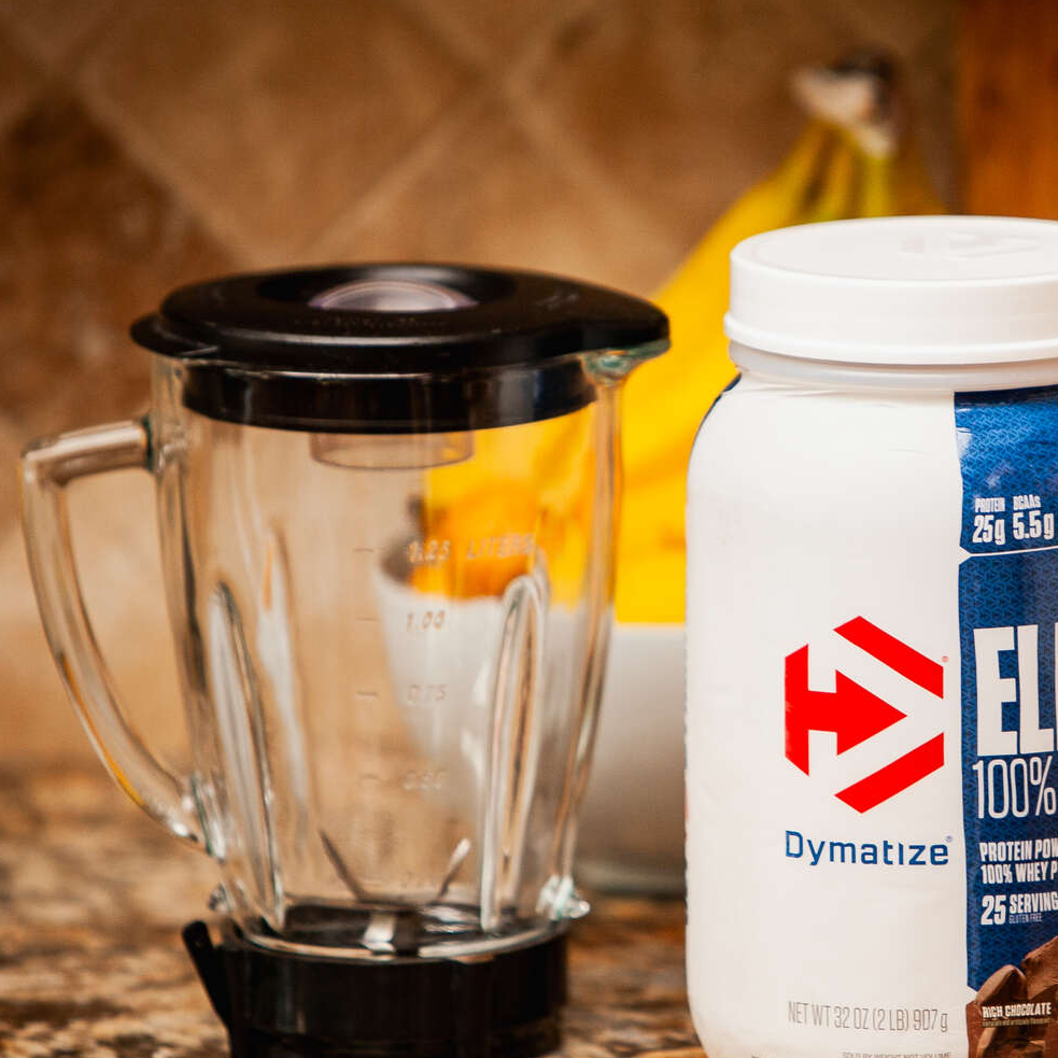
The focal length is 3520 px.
Input: Okay, and how long is the black blender lid @ (392, 344)? Round it.
Output: 15cm
